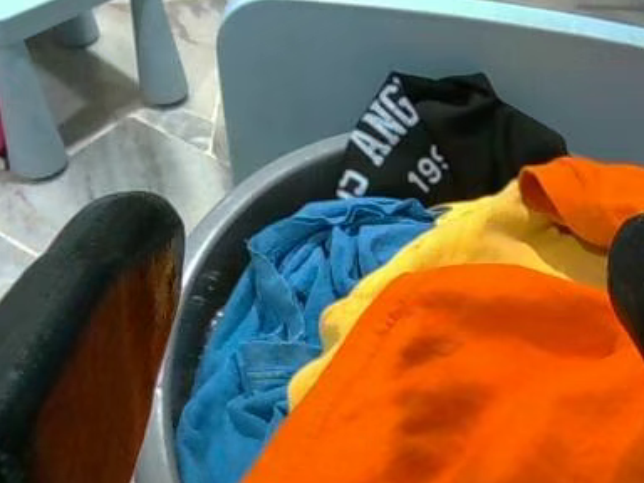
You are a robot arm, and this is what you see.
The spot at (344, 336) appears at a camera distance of 249mm.
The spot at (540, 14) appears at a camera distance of 403mm.
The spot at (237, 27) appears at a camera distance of 409mm.
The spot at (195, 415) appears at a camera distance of 296mm.
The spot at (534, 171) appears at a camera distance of 309mm.
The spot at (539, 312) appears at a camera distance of 219mm.
